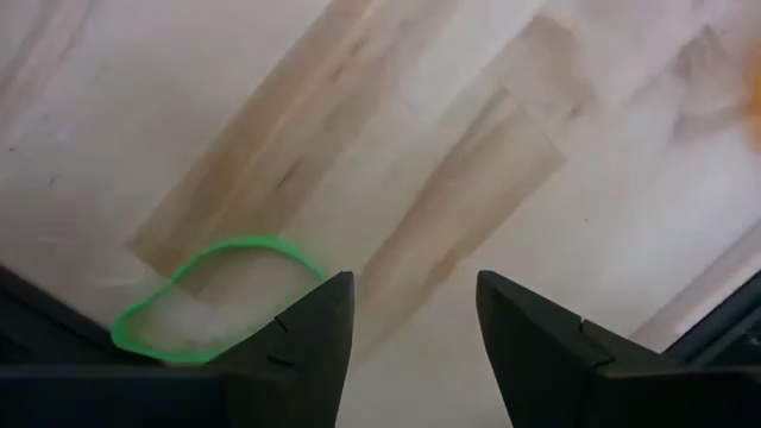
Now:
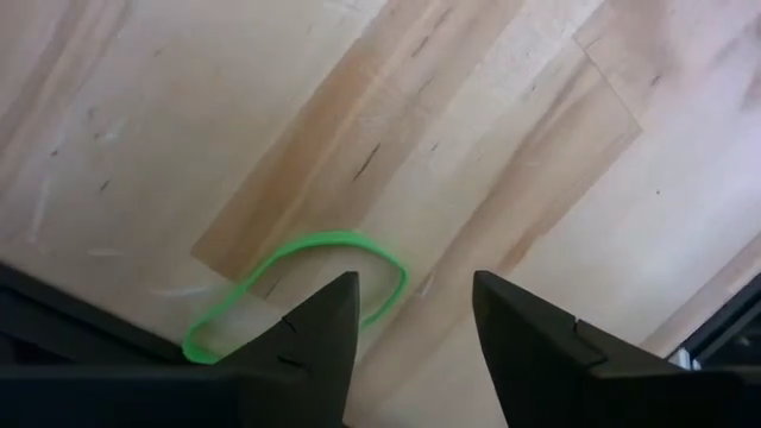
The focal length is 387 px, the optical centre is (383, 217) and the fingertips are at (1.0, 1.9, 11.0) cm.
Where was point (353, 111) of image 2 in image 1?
[275, 127]
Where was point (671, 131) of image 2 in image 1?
[596, 163]
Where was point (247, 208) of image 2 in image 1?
[179, 209]
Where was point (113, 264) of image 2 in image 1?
[56, 251]
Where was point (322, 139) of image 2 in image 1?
[249, 150]
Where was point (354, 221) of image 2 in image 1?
[278, 228]
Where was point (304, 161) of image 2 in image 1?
[232, 168]
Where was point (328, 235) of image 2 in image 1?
[253, 239]
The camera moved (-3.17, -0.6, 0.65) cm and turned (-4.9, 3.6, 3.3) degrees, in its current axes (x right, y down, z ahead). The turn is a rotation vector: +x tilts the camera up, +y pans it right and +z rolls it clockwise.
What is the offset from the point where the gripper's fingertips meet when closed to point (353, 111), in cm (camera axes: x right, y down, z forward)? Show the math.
In image 1: (275, 127)
Lens distortion: small
Without the rotation = (275, 127) rotated by (4.9, -3.6, -3.3) degrees = (239, 97)
Disparity in x = 239 - 353 = -114 px
Pixels from centre = 239 - 383 = -144 px
Depth = (focal length * move right - pixels from centre * move ahead) / disparity = (387 * (-3.17) - (-144) * 0.65) / (-114) = (-1226.79 - (-93.6)) / (-114) = -1133.19 / (-114) = 9.9 cm
Right of the camera = (x - centre x) * depth / focal length = (353 - 383) * 9.9 / 387 = -0.8 cm
Down from the camera = (y - centre y) * depth / focal length = (111 - 217) * 9.9 / 387 = -2.7 cm
From the fingertips = (right, down, depth) - fingertips = (-0.8, -2.7, 9.9) - (1.0, 1.9, 11.0) = (-1.8, -4.6, -1.1) cm
Between the fingers? no
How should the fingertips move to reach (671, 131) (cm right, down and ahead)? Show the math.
In image 1: (596, 163)
Lens distortion: small
Without the rotation = (596, 163) rotated by (4.9, -3.6, -3.3) degrees = (564, 120)
Disparity in x = 564 - 671 = -107 px
Pixels from centre = 564 - 383 = 181 px
Depth = (focal length * move right - pixels from centre * move ahead) / disparity = (387 * (-3.17) - 181 * 0.65) / (-107) = (-1226.79 - 117.65) / (-107) = -1344.44 / (-107) = 12.6 cm
Right of the camera ~ 9.5 cm
Down from the camera ~ -2.9 cm
From the fingertips = (right, down, depth) - fingertips = (9.5, -2.9, 12.6) - (1.0, 1.9, 11.0) = (8.5, -4.8, 1.6) cm
Between the fingers? no
